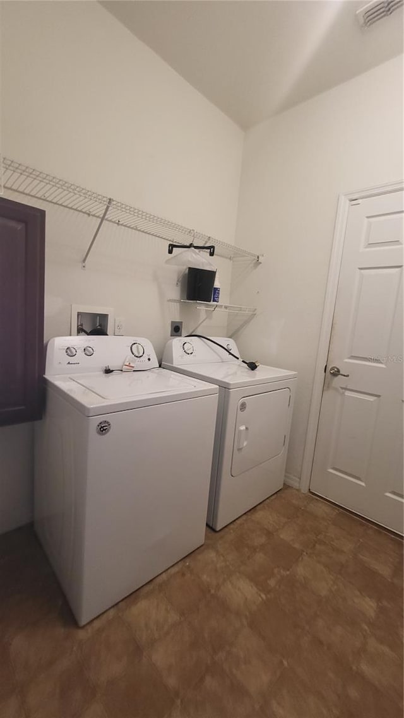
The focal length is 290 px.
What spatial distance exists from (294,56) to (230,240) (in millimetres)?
1113

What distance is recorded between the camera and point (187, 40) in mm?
1636

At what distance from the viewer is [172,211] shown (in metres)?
1.96

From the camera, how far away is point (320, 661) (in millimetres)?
1047

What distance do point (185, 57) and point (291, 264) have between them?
1.40m

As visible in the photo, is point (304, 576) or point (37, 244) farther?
point (304, 576)

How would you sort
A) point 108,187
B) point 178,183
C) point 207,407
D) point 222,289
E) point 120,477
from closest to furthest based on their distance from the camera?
1. point 120,477
2. point 207,407
3. point 108,187
4. point 178,183
5. point 222,289

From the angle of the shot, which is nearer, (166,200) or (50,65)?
(50,65)

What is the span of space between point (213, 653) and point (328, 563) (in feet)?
2.48

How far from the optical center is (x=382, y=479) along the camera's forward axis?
176 cm

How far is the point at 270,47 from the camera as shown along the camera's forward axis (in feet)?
5.38

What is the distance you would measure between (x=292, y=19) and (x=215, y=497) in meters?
2.54

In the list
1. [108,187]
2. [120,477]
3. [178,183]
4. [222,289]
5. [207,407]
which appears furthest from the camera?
[222,289]

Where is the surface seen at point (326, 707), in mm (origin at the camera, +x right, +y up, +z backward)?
(400, -1118, -926)

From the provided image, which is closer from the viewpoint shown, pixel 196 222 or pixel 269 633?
pixel 269 633

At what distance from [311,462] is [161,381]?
133cm

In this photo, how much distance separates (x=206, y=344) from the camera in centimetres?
208

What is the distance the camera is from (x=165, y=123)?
6.05 ft

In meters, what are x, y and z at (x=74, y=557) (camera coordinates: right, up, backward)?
(-0.49, -0.76, -1.11)

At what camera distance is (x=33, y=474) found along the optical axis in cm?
156

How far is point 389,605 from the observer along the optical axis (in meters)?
1.29

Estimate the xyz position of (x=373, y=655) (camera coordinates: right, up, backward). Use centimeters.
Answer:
(64, -111, -108)

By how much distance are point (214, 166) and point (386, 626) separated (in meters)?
2.84
